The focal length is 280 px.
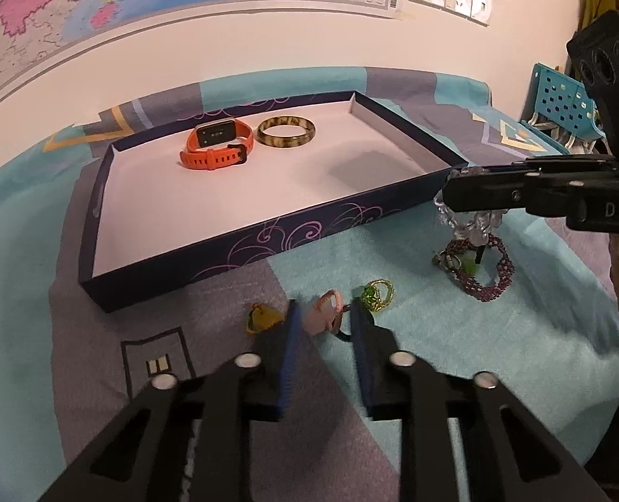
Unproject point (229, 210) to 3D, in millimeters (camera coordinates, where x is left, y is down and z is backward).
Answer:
(59, -29, -197)

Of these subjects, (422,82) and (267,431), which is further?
(422,82)

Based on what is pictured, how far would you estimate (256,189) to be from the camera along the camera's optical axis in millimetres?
214

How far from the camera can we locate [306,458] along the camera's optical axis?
0.324 feet

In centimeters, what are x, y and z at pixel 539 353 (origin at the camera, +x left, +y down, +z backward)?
(-14.6, 6.9, -12.4)

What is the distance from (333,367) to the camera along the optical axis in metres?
0.13

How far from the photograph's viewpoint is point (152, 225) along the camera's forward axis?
183mm

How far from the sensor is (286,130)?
0.28 meters

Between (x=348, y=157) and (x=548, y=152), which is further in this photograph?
(x=548, y=152)

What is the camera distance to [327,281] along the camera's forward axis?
0.533 feet

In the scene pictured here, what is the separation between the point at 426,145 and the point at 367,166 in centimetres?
6.7

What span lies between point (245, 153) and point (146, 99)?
0.626ft

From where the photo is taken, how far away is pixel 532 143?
33.5 centimetres

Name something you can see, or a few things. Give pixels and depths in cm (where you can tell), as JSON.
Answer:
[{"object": "purple bead bracelet", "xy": [486, 268]}, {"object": "dark blue tray", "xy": [240, 243], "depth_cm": 15.1}, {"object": "pink ring", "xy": [323, 309]}, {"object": "tortoiseshell bangle", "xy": [287, 137]}, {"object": "orange watch", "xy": [217, 148]}, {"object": "clear crystal bead bracelet", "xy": [470, 223]}]

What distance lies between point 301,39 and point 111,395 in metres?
0.43

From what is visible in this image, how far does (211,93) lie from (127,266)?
276 mm

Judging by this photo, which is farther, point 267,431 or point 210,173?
point 210,173

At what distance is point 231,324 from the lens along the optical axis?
0.14 m
